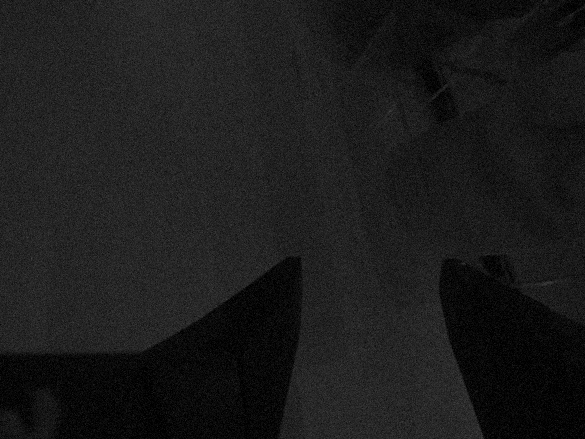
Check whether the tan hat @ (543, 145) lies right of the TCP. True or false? true
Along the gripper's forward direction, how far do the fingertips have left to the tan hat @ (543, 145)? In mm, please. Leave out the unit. 234
